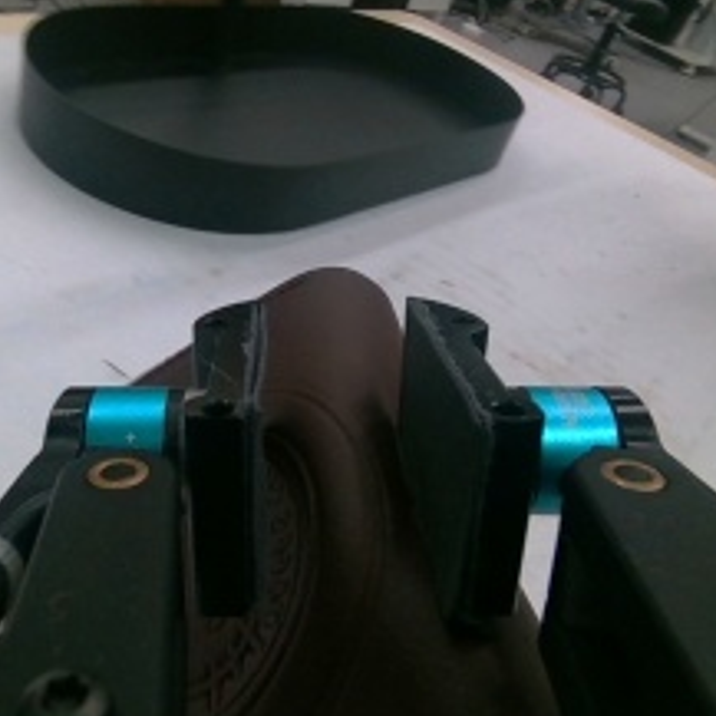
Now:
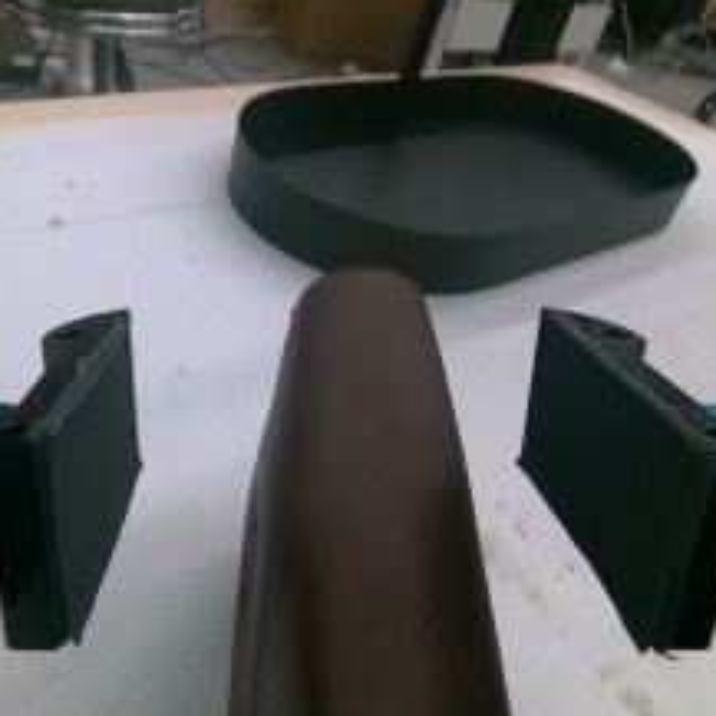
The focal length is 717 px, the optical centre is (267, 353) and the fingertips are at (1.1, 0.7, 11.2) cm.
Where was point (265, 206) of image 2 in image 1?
[59, 138]
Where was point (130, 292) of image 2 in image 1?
out of view
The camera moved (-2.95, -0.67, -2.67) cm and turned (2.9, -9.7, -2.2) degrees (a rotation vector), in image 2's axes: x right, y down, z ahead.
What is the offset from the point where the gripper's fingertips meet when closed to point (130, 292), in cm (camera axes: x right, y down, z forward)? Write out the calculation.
In image 1: out of view, so can't triangulate
Estimated depth ≈ 26.5 cm
Right of the camera = (x - centre x) · depth / focal length = (130 - 267) · 26.5 / 717 = -5.1 cm
Down from the camera = (y - centre y) · depth / focal length = (292 - 353) · 26.5 / 717 = -2.3 cm
From the fingertips = (right, down, depth) - fingertips = (-5.1, -2.3, 26.5) - (1.1, 0.7, 11.2) = (-6.2, -3.0, 15.3) cm
Between the fingers? no
